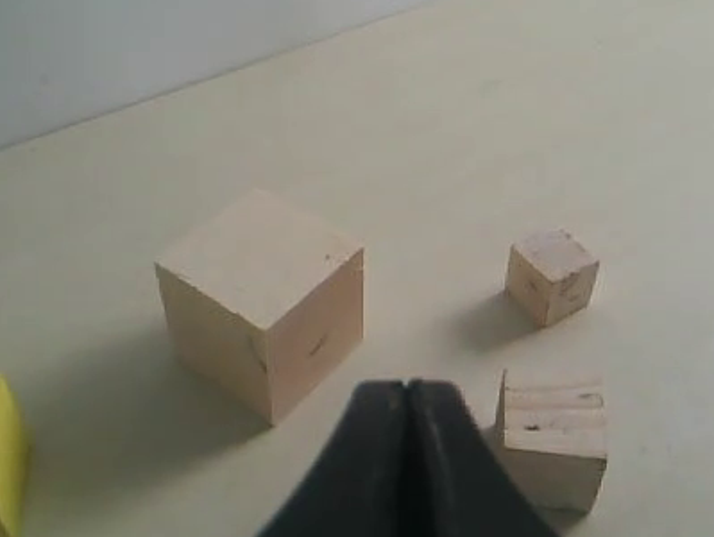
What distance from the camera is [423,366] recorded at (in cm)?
51.8

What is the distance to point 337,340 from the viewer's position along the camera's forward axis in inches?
19.86

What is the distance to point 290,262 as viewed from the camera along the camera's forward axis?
18.40 inches

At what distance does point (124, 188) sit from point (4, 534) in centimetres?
26.6

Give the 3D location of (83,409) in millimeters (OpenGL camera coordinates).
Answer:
(-149, -76, -501)

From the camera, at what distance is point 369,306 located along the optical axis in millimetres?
550

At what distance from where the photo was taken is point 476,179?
63.7cm

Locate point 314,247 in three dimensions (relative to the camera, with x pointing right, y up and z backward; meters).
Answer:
(-0.023, 0.011, -0.475)

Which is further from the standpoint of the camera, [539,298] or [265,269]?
[539,298]

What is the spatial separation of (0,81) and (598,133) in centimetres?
44.0

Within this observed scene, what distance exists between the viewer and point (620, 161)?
0.65 meters

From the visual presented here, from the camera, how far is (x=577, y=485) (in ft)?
1.42

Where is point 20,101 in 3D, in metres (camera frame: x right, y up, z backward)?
(-0.242, 0.121, -0.647)

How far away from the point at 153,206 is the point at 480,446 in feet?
1.79

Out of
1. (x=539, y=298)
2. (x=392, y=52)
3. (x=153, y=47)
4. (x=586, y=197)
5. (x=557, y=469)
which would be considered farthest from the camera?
(x=392, y=52)

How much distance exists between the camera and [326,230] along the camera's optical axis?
0.49m

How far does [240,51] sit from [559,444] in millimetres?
454

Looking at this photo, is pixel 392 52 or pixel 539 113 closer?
pixel 539 113

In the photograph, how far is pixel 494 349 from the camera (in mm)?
526

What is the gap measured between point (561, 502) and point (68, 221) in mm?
370

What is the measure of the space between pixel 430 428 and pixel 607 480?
0.39 m

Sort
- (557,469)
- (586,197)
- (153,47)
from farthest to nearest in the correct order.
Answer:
(153,47) > (586,197) > (557,469)

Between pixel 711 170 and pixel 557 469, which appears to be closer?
pixel 557 469
